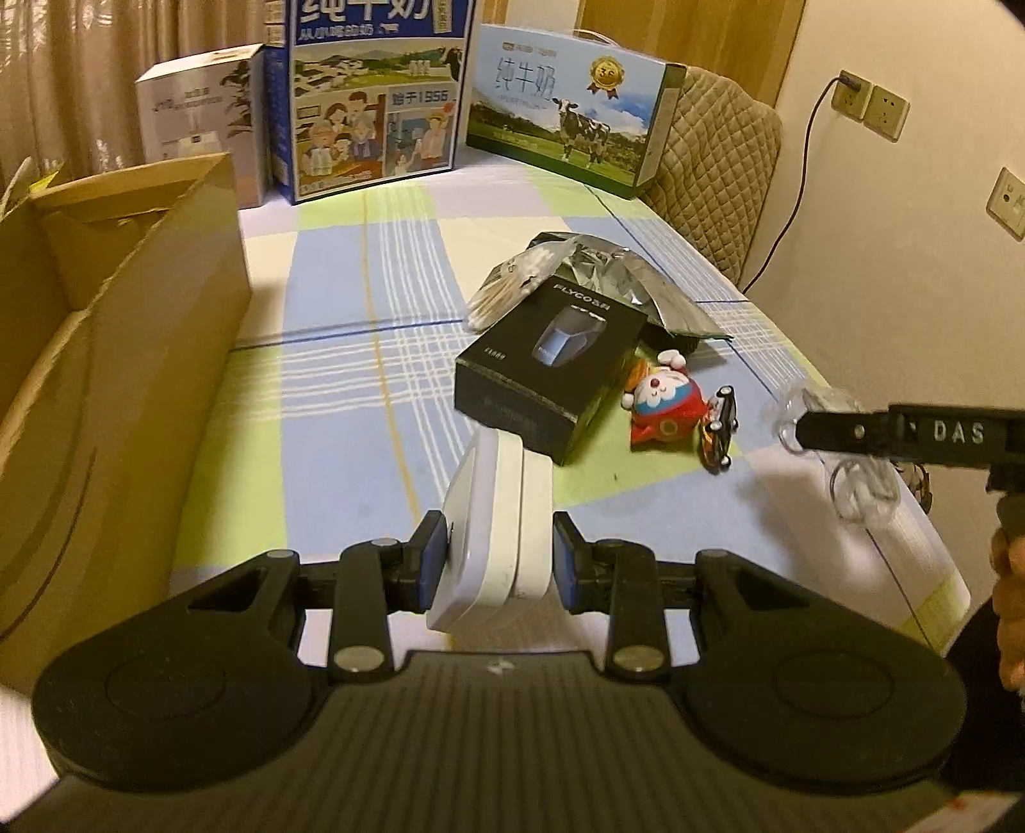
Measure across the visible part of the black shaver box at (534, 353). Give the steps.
Real span ≈ 8.1 cm
Edges: (488, 328), (607, 392)
Apparent span = √((607 − 488)² + (392 − 328)²) = 135 px
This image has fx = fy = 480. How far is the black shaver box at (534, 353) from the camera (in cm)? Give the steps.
Depth = focal length × real span / apparent span = 480 × 8.1 / 135 = 28.8 cm
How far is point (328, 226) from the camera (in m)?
0.439
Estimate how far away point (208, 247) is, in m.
0.244
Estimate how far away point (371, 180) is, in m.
0.506
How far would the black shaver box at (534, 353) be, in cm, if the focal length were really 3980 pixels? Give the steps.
Depth = focal length × real span / apparent span = 3980 × 8.1 / 135 = 238.8 cm
